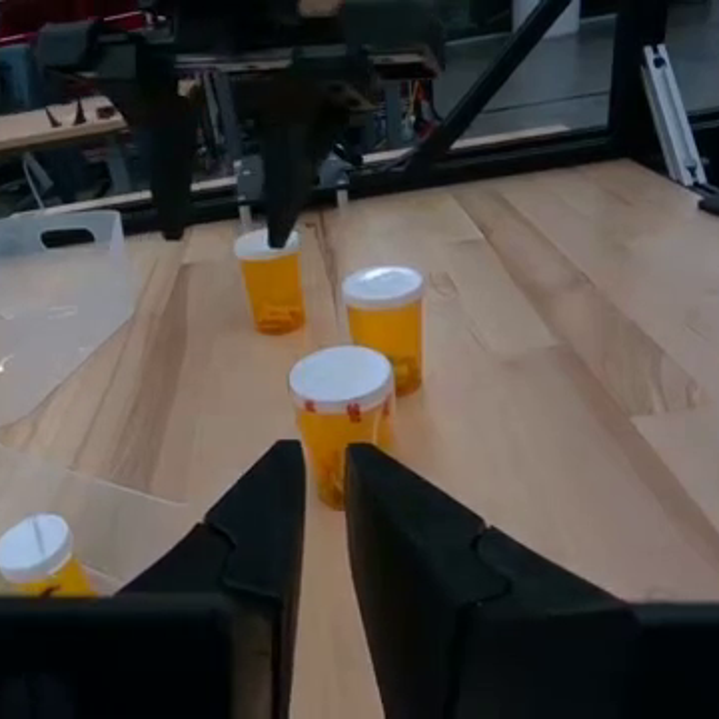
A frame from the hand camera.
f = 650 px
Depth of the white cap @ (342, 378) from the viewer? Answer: 0.285 metres
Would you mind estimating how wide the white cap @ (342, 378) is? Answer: 0.045 metres
